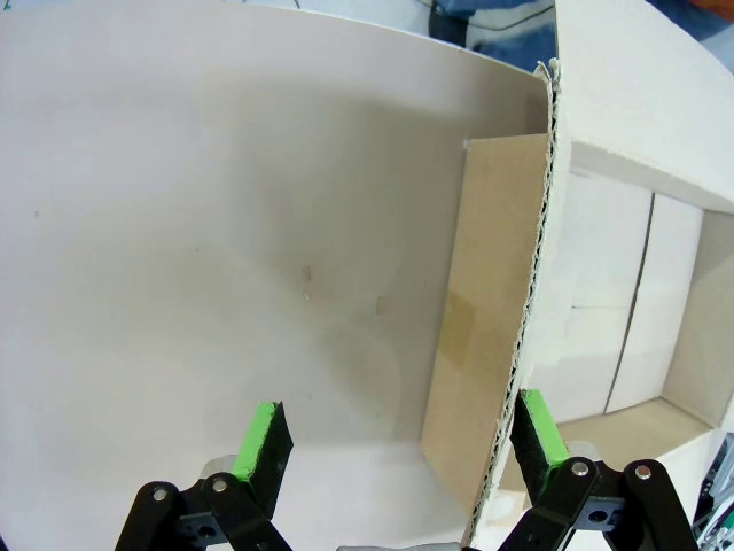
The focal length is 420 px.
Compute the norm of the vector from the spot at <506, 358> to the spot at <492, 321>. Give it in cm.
2.8
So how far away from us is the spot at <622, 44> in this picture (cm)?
19.4
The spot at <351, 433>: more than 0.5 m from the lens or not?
no
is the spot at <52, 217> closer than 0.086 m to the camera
no
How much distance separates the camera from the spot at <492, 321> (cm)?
24.2
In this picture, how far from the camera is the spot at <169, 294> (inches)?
9.8
